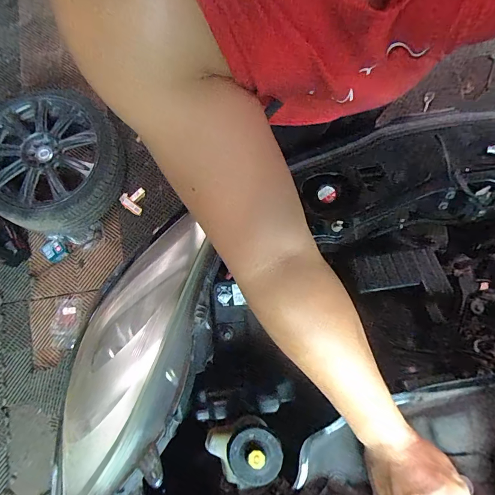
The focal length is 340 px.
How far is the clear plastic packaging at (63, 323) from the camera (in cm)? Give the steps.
Opposite edges: (66, 297), (64, 350)
Physical size ≈ 21.5 cm
Size in pixels = √((66 − 64)² + (350 − 297)²) = 53 px
Depth = focal length × physical size / size in pixels = 340 × 21.5 / 53 = 137.9 cm
